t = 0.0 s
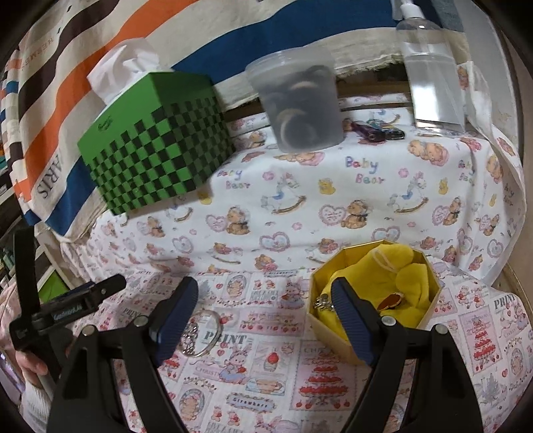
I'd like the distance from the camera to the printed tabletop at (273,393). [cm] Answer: 13.0
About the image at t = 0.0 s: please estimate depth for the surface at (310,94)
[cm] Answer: 15.7
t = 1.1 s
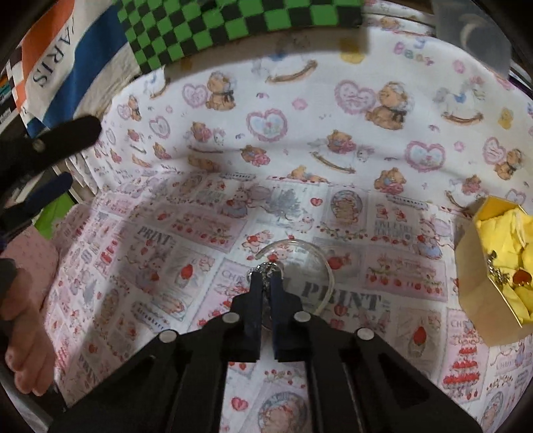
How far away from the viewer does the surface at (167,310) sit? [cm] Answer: 13.2
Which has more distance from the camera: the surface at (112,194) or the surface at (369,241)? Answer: surface at (112,194)
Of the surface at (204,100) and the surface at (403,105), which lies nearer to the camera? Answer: surface at (403,105)
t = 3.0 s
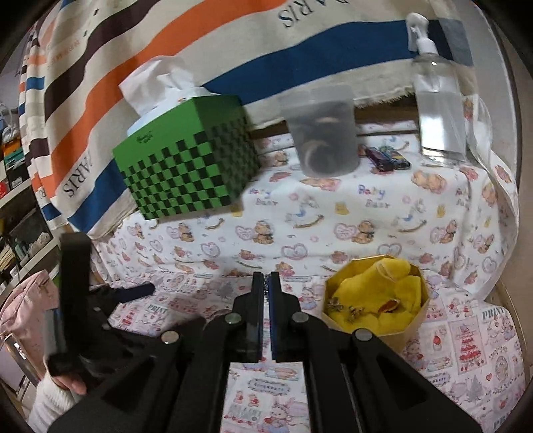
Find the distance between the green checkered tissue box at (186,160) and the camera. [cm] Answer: 21.4
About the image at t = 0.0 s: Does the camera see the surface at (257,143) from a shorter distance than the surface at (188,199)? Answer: Nope.
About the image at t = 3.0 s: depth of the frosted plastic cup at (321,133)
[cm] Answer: 20.1
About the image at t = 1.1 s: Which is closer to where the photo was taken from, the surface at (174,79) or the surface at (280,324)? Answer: surface at (280,324)
